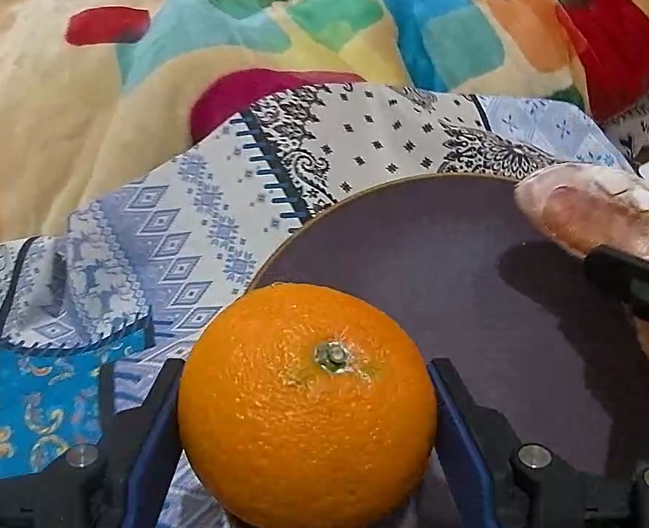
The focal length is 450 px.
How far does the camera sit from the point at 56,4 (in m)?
0.377

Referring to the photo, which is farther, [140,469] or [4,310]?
[4,310]

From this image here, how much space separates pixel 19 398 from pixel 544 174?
0.227 metres

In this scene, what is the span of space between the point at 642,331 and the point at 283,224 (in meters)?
0.185

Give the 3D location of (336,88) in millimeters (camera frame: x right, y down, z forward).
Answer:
(8, -117, 285)

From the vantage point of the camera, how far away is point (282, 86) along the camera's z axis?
272 millimetres

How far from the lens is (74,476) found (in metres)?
0.064

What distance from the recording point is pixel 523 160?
242 mm

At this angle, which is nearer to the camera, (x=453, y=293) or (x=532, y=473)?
(x=532, y=473)

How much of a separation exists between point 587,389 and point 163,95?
0.945 feet

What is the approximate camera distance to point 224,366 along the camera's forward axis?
0.298 feet

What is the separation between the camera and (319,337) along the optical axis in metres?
0.094

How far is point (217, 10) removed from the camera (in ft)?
1.144

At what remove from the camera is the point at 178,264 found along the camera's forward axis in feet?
0.858

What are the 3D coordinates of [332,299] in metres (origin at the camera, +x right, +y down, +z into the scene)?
(0.002, 0.008, 0.104)

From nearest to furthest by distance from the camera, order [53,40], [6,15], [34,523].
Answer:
[34,523] → [53,40] → [6,15]

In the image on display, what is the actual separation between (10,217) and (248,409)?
0.288m

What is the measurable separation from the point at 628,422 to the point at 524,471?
4.37 inches

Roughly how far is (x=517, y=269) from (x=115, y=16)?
42.2 centimetres

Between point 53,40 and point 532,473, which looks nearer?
point 532,473

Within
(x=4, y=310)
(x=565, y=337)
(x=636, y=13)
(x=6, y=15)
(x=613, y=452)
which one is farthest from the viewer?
(x=6, y=15)

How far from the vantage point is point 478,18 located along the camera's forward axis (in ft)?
1.256

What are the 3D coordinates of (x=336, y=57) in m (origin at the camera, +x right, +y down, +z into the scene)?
(0.010, -0.169, 0.343)
